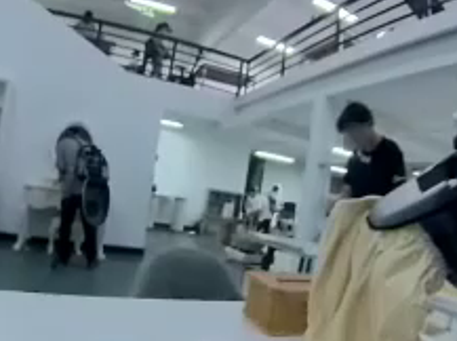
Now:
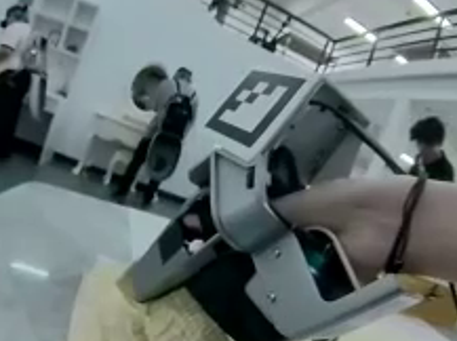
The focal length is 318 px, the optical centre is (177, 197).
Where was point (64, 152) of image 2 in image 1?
[2, 230]
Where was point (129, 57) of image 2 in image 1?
[48, 123]
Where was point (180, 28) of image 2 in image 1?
[92, 85]
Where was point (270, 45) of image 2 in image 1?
[188, 80]
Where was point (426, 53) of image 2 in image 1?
[331, 49]
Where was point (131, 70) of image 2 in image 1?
[52, 135]
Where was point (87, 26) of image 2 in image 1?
out of view
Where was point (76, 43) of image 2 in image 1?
out of view
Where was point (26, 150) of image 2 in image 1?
out of view
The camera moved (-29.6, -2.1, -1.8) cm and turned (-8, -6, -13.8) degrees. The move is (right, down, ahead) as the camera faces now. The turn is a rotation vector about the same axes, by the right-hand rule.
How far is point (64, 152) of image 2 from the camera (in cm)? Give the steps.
Same point in image 1: (2, 230)
Lens distortion: too large to triangulate
Estimated depth: about 378.1 cm
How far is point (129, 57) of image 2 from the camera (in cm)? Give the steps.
Same point in image 1: (48, 123)
Lens distortion: too large to triangulate
Estimated depth: about 361.8 cm
